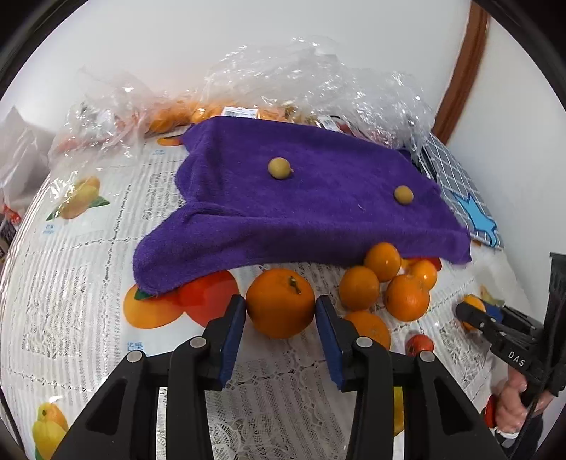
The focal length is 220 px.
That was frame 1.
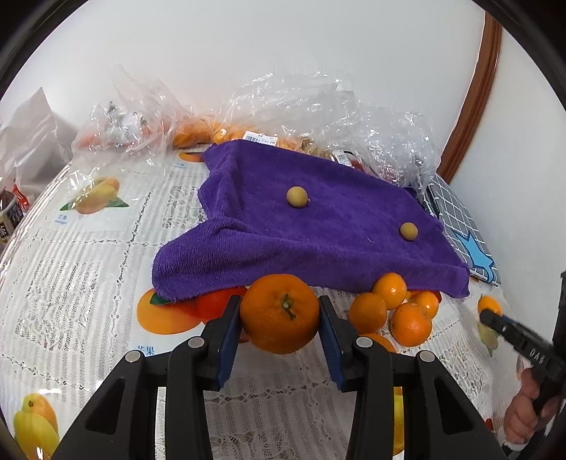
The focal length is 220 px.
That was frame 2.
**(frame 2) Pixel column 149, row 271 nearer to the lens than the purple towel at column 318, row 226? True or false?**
True.

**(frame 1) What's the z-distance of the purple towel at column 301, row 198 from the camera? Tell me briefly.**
21.8 cm or so.

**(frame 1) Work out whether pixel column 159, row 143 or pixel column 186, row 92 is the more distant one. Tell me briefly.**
Pixel column 186, row 92 is farther.

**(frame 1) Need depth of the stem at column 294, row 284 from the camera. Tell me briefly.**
10.9 cm or so.

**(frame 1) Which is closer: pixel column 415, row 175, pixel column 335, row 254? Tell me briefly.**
I'd say pixel column 335, row 254.

